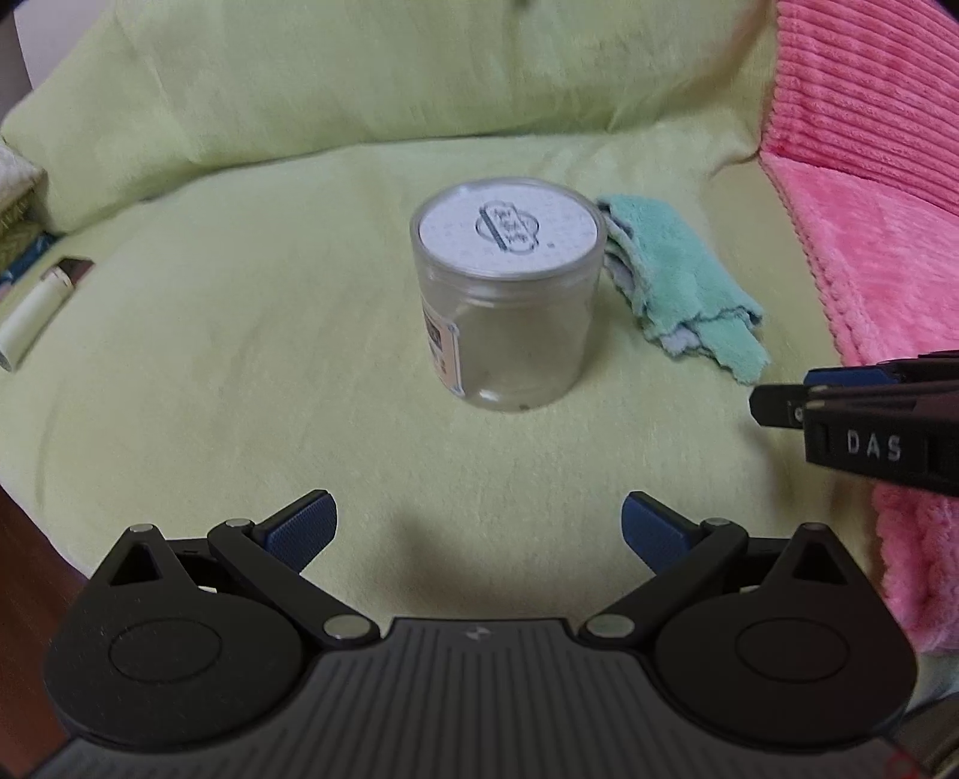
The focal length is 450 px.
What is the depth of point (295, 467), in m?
0.215
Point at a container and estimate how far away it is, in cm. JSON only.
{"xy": [507, 295], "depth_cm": 16.6}
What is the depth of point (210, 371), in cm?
26.6
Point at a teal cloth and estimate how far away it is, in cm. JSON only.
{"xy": [690, 281], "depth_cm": 24.3}
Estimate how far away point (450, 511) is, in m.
0.195
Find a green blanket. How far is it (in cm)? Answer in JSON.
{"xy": [240, 359], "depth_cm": 26.7}
